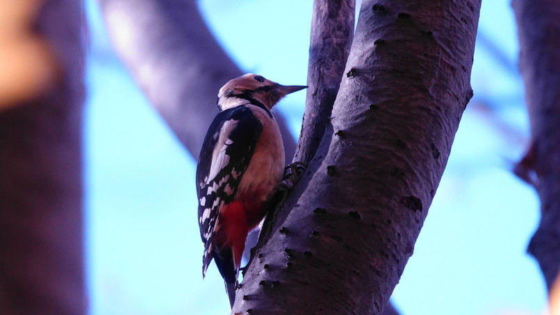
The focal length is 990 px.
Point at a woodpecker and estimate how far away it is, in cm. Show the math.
Pixel: (237, 170)
Edges: (231, 305), (256, 76)
Apparent size = sqrt((256 - 231)^2 + (305 - 76)^2) = 230 px
True size: about 21.0 cm
Depth = focal length * true size / apparent size = 990 * 21.0 / 230 = 90.4 cm
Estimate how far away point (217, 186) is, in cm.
90.1
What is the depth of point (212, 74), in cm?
91.7
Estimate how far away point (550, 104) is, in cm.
93.2
